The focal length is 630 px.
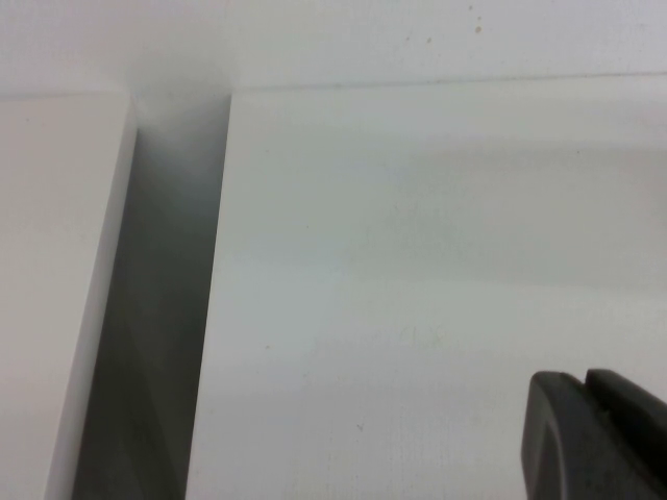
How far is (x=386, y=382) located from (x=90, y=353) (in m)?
0.18

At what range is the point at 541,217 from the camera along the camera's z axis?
0.43 meters

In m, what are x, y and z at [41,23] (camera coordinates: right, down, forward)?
(-0.242, -0.198, 0.533)

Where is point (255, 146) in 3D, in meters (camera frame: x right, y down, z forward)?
(-0.060, -0.092, 0.512)

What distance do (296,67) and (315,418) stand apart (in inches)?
14.30

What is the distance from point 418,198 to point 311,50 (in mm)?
197

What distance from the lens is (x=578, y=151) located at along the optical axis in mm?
498

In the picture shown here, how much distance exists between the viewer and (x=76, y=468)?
0.34 metres

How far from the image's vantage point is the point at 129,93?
0.58m

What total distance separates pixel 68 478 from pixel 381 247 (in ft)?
0.73

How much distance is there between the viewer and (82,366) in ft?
1.19

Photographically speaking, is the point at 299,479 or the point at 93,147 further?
the point at 93,147

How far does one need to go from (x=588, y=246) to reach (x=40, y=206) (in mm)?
379

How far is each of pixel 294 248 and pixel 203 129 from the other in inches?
9.76

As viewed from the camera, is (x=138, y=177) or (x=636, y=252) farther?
(x=138, y=177)

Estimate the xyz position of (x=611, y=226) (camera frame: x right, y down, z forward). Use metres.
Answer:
(0.187, -0.021, 0.421)

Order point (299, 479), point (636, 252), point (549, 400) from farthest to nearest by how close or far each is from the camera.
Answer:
point (636, 252) > point (299, 479) > point (549, 400)

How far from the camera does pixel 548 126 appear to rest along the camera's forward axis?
53.0 cm

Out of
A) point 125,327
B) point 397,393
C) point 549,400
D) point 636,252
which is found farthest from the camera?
point 125,327

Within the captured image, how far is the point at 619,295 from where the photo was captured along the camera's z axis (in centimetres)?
37.0

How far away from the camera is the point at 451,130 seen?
527 mm

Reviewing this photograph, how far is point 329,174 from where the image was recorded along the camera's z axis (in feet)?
1.57

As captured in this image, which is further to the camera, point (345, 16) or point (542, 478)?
point (345, 16)
